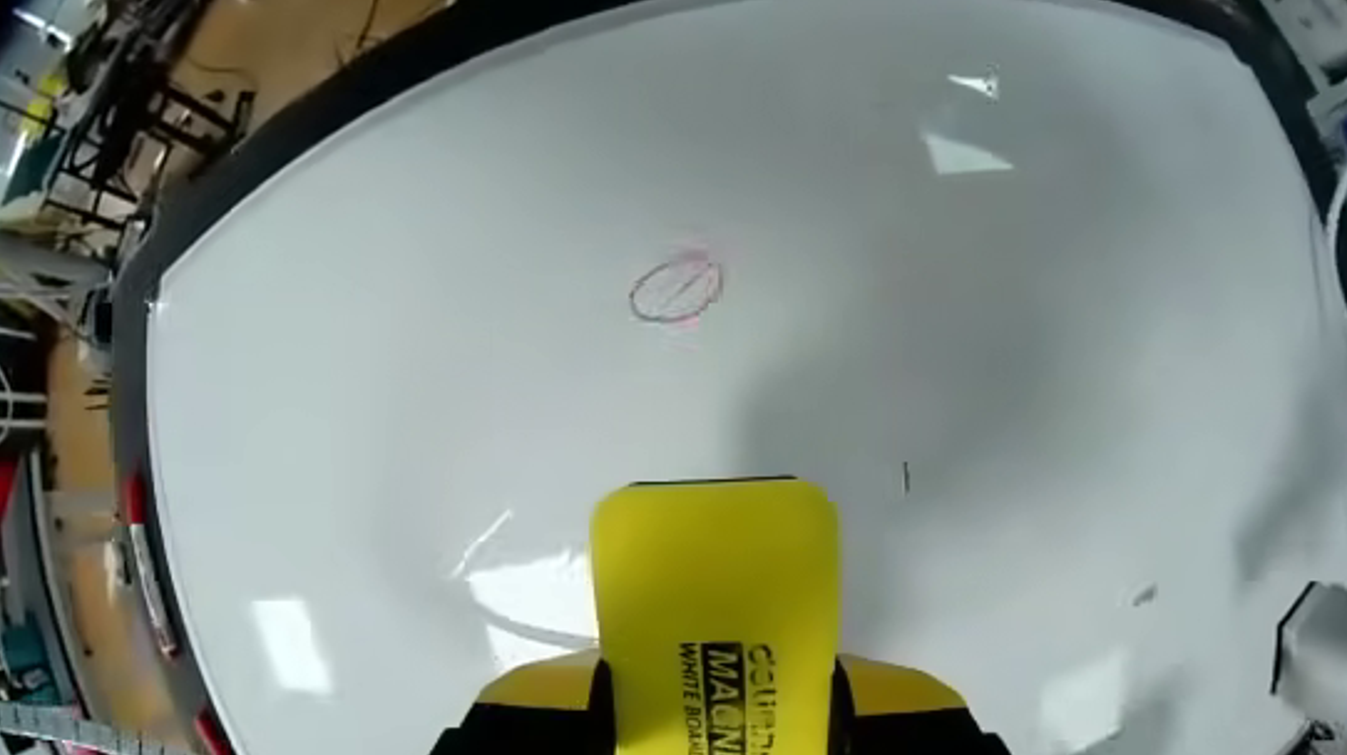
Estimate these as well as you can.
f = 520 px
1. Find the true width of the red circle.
Approx. 34 mm.
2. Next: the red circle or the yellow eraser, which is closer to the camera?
The yellow eraser.
